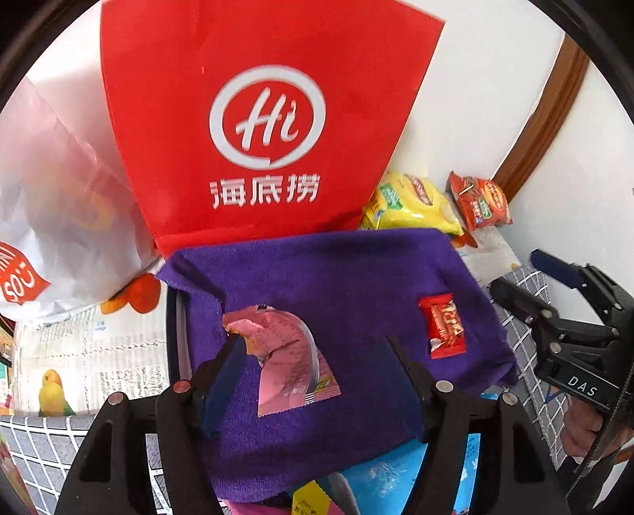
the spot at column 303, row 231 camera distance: 24.9 cm.
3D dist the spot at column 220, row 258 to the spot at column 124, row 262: 10.8 cm.
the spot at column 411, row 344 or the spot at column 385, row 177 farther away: The spot at column 385, row 177.
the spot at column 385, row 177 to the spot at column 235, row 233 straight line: 22.5 cm.
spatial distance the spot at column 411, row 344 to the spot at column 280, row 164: 20.9 cm.
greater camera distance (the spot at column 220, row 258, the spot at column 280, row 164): The spot at column 220, row 258.
